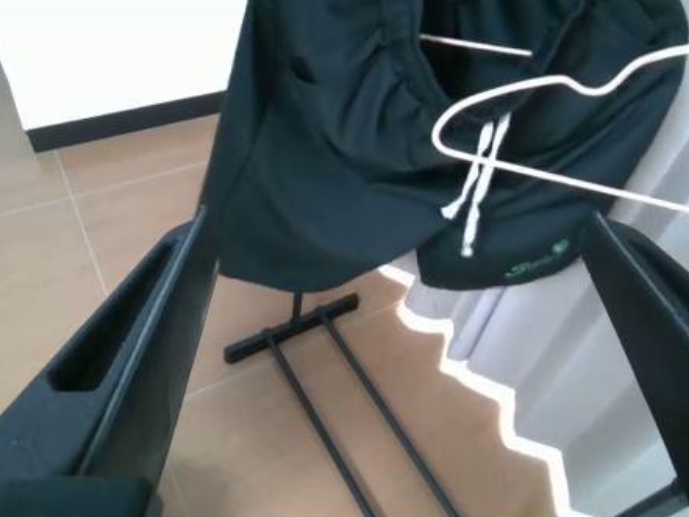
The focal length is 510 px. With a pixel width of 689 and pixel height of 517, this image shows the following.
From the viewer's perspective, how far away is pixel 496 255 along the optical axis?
0.64 metres

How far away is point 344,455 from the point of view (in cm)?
121.6

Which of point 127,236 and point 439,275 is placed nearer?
point 439,275

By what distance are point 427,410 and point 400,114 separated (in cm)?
96.2

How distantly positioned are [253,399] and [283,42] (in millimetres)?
976

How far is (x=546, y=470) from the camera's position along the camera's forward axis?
1.22 meters

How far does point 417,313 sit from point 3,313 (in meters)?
1.11

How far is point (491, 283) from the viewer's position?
2.280ft

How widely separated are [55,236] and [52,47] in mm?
612

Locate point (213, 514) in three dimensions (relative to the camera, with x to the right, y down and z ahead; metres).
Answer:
(-0.281, 0.551, 1.103)

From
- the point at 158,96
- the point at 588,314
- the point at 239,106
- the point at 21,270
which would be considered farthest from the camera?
the point at 158,96

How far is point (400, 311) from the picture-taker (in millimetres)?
1507

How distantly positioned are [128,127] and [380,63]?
5.384ft

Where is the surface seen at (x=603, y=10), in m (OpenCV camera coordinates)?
(0.236, -0.226, 0.447)

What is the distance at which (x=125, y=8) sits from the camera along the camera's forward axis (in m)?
1.65

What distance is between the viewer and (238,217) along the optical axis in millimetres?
642

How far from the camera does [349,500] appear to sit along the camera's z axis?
45.31 inches

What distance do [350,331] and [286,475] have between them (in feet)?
1.39

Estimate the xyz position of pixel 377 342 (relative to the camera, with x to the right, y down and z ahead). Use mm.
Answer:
(93, 236, 1428)

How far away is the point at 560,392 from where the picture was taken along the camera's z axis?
1.13 metres

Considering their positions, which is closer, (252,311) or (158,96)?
(252,311)

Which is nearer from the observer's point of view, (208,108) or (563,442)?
(563,442)

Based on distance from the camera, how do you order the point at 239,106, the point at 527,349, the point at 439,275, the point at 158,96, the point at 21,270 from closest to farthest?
the point at 239,106 → the point at 439,275 → the point at 527,349 → the point at 21,270 → the point at 158,96
